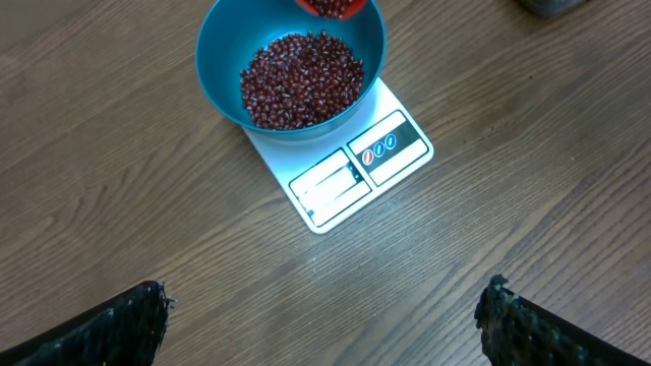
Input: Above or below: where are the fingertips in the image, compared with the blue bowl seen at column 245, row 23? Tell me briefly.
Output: The fingertips appear below the blue bowl seen at column 245, row 23 in the image.
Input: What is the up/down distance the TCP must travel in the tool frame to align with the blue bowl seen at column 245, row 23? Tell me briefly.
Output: A correction of 7.1 centimeters up.
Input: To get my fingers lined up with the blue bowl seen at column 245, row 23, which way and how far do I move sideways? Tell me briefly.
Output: Approximately 8.3 centimeters to the left.
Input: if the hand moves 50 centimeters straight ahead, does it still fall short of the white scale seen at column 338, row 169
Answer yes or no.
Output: No
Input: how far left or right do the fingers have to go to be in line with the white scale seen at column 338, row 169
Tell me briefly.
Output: Around 1.2 centimeters to the right.
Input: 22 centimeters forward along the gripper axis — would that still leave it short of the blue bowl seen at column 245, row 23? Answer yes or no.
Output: Yes
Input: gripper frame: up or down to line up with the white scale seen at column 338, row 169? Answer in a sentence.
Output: You'd move down.
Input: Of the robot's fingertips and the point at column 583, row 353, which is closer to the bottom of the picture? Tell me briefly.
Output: The point at column 583, row 353 is closer to the bottom edge than the robot's fingertips.
